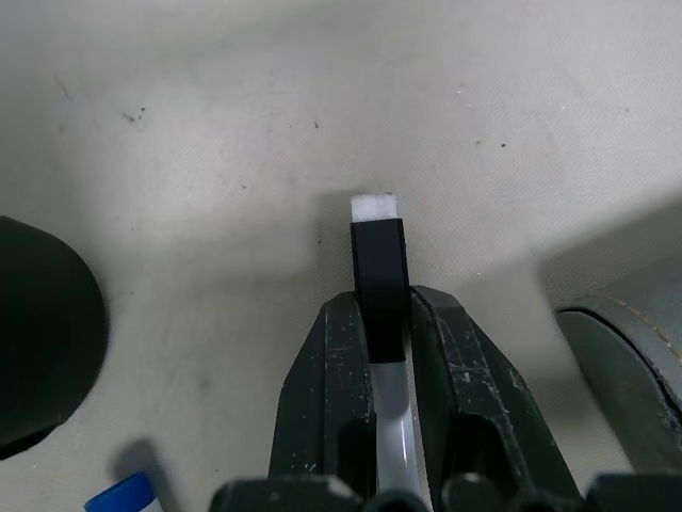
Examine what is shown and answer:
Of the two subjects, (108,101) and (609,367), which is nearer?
(609,367)

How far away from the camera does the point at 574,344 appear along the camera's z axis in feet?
0.33

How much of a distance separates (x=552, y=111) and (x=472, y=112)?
0.070 feet

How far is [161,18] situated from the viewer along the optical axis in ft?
0.40

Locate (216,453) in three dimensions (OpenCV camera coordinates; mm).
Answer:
(-32, 49, 106)

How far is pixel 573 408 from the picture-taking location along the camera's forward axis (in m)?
0.10

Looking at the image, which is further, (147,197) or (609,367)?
(147,197)

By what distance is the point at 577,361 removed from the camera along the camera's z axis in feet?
0.34

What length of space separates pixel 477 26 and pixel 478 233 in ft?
0.19

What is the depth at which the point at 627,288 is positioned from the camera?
92 mm

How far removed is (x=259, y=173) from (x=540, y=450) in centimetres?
9.0

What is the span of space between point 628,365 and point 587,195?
4.5 centimetres

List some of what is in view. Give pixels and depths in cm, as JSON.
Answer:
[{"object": "black cap", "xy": [377, 280], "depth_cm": 9.4}]

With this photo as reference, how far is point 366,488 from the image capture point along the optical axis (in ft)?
0.21

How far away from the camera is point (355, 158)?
11.2 cm

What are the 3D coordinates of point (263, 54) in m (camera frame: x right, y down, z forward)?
(-0.022, -0.057, 0.117)

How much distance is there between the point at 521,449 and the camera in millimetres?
58

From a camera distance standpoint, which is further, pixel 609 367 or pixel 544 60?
pixel 544 60
